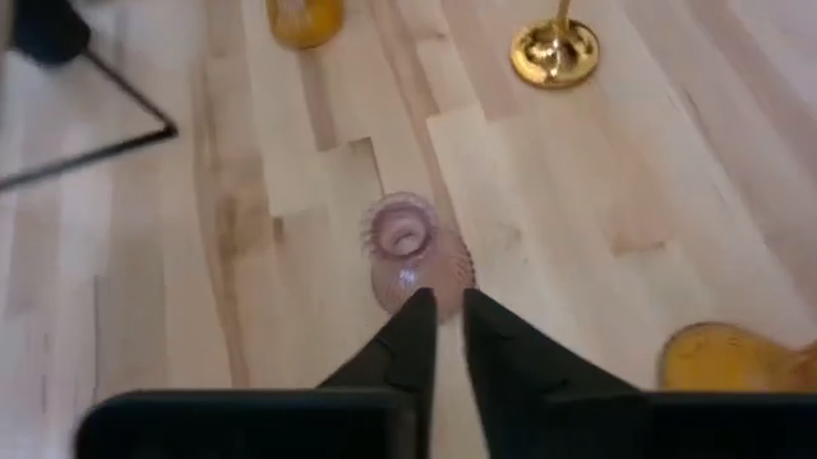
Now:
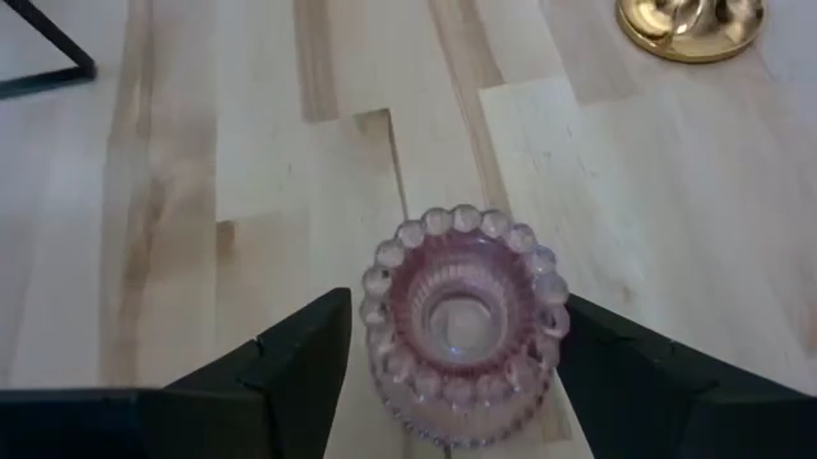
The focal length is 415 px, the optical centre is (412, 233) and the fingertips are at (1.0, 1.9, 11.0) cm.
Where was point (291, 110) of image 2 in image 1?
[307, 144]
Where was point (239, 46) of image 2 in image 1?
[268, 104]
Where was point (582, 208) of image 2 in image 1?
[490, 187]
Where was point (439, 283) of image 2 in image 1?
[397, 230]
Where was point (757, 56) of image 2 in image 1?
[595, 81]
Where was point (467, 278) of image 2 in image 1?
[409, 225]
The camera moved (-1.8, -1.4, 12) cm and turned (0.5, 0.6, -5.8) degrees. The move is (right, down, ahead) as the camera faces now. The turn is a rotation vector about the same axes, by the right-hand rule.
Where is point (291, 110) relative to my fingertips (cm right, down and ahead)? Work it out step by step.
Match in image 1: (307, 144)
Lens distortion: small
With the camera's turn undone = (307, 144) rotated by (-0.5, -0.6, 5.8) degrees = (312, 137)
Disparity in y = 137 - 110 = 27 px
Pixels from centre = 137 - 233 = -96 px
Depth = (focal length × move down - pixels from centre × move ahead) / disparity = (415 × (-1.4) - (-96) × 12) / 27 = (-581 - (-1152)) / 27 = 571 / 27 = 21.1 cm
Right of the camera = (x - centre x) × depth / focal length = (291 - 412) × 21.1 / 415 = -6.2 cm
Down from the camera = (y - centre y) × depth / focal length = (110 - 233) × 21.1 / 415 = -6.3 cm
Offset = (right, down, depth) - fingertips = (-6.2, -6.3, 21.1) - (1.0, 1.9, 11.0) = (-7.2, -8.2, 10.1) cm
Between the fingers? no
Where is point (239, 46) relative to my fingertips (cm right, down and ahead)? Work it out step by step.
Match in image 1: (268, 104)
Lens distortion: small
With the camera's turn undone = (268, 104) rotated by (-0.5, -0.6, 5.8) degrees = (277, 93)
Disparity in y = 93 - 46 = 47 px
Pixels from centre = 93 - 233 = -140 px
Depth = (focal length × move down - pixels from centre × move ahead) / disparity = (415 × (-1.4) - (-140) × 12) / 47 = (-581 - (-1680)) / 47 = 1099 / 47 = 23.4 cm
Right of the camera ≈ -9.9 cm
Down from the camera ≈ -10.7 cm
Offset = (right, down, depth) - fingertips = (-9.9, -10.7, 23.4) - (1.0, 1.9, 11.0) = (-10.9, -12.6, 12.4) cm
Between the fingers? no
